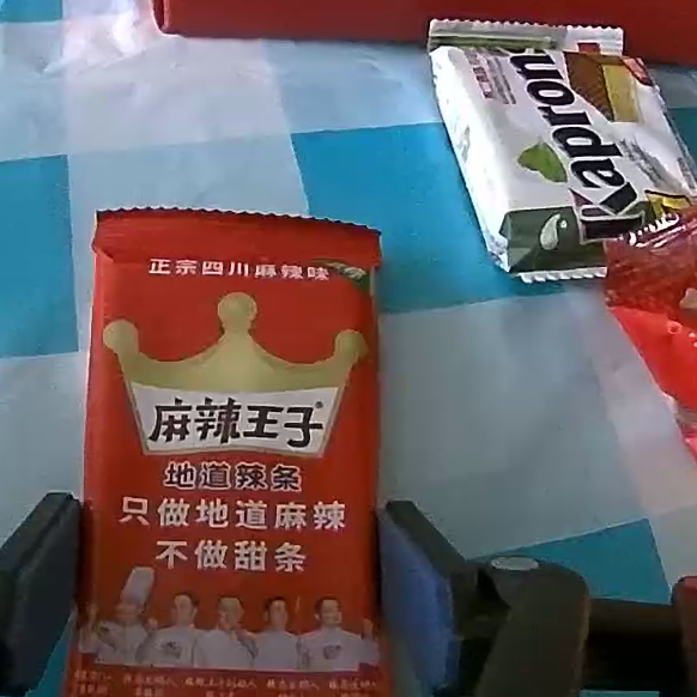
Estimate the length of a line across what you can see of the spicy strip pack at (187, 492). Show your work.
Actual size ≈ 5.1 cm
Edge pixels: (82, 491), (377, 496)
Size in pixels = sqrt((377 - 82)^2 + (496 - 491)^2) = 295 px
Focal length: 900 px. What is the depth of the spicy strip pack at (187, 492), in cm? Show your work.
Depth = focal length * actual size / size in pixels = 900 * 5.1 / 295 = 15.6 cm
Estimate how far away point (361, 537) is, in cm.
14.9
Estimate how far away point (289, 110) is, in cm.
22.5
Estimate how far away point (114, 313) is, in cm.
16.7
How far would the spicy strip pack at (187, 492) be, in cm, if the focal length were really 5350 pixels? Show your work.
Depth = focal length * actual size / size in pixels = 5350 * 5.1 / 295 = 92.5 cm
